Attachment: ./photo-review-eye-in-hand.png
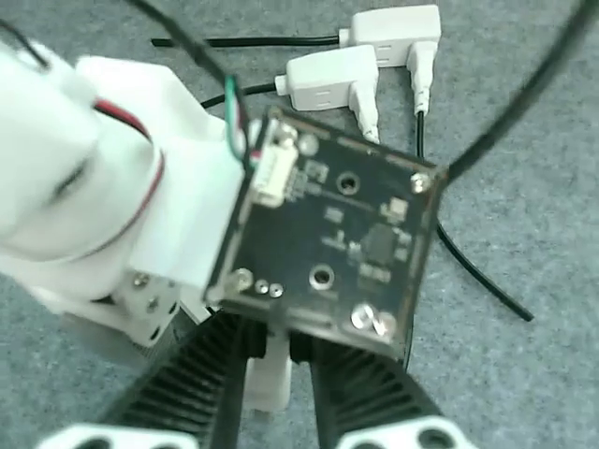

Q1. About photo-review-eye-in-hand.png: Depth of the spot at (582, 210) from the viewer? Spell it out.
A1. twenty-one centimetres

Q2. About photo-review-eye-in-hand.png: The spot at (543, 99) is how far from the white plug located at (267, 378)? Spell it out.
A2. twenty-two centimetres

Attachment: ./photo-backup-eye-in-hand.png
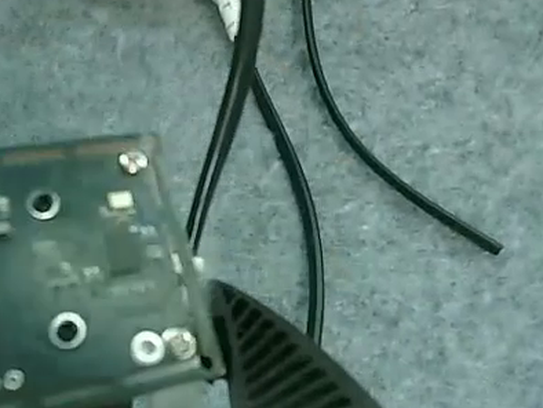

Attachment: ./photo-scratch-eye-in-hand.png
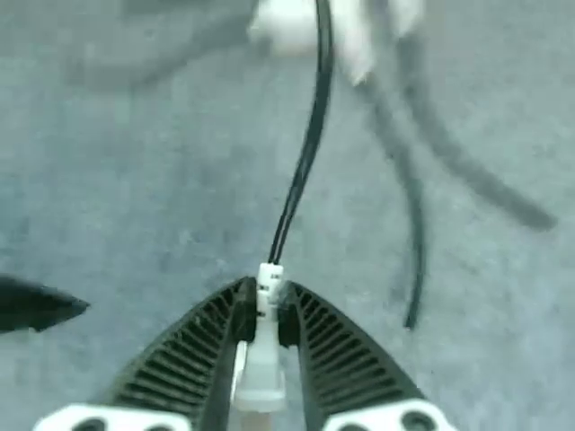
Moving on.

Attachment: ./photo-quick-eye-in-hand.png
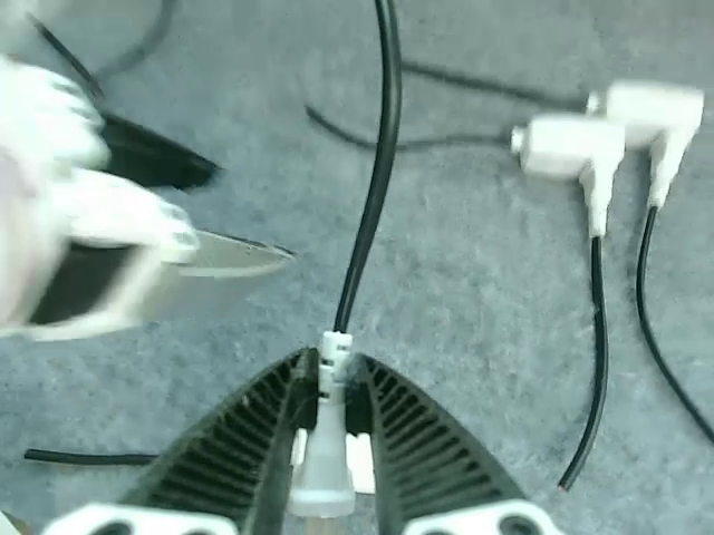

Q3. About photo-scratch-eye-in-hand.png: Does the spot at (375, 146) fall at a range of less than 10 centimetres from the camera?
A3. no

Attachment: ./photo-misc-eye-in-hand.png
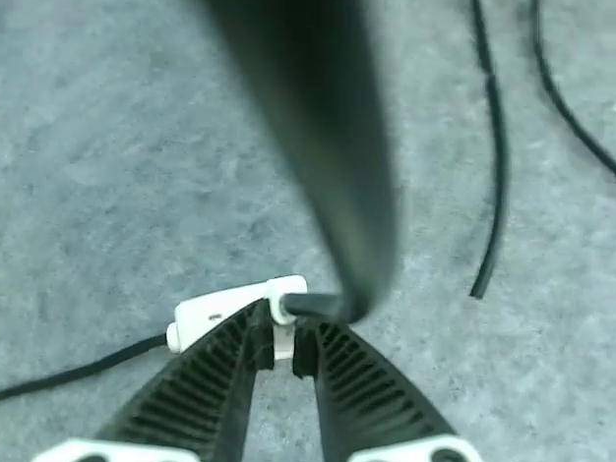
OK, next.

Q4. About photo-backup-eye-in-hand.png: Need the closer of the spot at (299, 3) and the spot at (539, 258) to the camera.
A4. the spot at (539, 258)

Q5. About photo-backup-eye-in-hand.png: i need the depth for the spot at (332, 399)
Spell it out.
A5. ten centimetres

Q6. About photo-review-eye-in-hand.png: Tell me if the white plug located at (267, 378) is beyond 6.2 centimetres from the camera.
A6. yes

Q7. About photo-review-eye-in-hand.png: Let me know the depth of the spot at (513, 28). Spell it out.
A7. twenty-six centimetres

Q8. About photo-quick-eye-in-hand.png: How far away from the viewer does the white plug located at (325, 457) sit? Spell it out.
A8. twelve centimetres

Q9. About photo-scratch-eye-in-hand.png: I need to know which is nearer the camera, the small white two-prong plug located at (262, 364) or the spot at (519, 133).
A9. the small white two-prong plug located at (262, 364)

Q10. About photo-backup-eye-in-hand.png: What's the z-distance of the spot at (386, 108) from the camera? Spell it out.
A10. twenty-one centimetres

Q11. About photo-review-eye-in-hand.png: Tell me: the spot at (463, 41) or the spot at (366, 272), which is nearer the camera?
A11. the spot at (366, 272)

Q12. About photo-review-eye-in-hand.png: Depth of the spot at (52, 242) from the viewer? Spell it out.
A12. ten centimetres

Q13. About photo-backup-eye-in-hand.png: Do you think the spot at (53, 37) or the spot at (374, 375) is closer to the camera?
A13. the spot at (374, 375)

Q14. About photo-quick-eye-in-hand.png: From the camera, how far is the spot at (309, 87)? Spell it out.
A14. thirty-two centimetres

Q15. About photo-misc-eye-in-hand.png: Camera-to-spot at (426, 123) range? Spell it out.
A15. eighteen centimetres

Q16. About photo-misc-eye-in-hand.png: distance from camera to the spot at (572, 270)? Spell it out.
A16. seventeen centimetres

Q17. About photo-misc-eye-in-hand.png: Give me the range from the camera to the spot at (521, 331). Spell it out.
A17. seventeen centimetres

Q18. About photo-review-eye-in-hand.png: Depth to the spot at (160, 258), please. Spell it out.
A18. ten centimetres

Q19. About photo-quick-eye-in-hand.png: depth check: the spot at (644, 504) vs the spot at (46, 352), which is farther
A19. the spot at (46, 352)

